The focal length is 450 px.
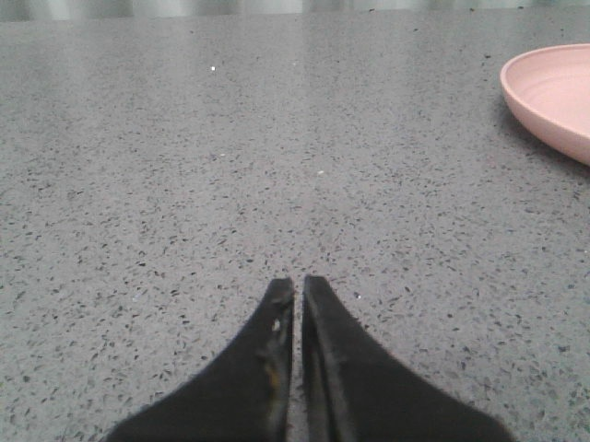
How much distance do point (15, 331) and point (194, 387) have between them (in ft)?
0.46

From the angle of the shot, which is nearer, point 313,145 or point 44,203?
point 44,203

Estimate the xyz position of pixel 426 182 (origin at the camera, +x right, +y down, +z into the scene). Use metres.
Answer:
(0.071, -0.011, 0.246)

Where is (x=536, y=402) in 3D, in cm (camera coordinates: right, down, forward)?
(7.4, 6.2, 14.1)

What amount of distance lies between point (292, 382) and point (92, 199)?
182mm

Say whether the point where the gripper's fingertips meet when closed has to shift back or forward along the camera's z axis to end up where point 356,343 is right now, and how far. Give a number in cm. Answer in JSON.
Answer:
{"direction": "back", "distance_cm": 3.7}

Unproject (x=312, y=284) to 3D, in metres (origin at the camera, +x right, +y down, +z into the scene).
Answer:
(0.004, 0.020, 0.109)

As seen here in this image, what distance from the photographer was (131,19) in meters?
0.58

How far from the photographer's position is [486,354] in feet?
0.51

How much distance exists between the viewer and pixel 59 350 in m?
0.16

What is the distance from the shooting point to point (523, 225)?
0.21 m

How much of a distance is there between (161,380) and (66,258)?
0.08 meters

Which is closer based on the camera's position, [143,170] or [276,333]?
[276,333]

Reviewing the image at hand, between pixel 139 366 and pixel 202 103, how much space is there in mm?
233

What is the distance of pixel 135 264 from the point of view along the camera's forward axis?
0.648 feet

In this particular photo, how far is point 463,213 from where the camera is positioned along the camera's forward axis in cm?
22.2

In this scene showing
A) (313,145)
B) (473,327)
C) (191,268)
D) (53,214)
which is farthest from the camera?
(313,145)

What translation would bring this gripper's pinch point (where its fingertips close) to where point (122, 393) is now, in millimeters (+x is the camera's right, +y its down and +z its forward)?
(-55, 28, 31)

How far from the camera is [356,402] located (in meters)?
0.06

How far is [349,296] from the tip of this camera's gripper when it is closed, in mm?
67

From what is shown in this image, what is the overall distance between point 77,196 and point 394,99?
22.8 cm

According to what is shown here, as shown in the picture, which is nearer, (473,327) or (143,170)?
(473,327)

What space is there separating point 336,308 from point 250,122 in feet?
0.79

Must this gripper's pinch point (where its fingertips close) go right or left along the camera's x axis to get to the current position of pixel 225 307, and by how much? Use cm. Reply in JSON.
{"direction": "left", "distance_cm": 2.7}

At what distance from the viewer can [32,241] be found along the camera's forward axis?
0.21 metres

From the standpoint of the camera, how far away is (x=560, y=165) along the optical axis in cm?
25.8

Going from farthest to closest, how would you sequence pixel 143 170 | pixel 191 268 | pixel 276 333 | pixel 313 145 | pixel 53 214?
pixel 313 145, pixel 143 170, pixel 53 214, pixel 191 268, pixel 276 333
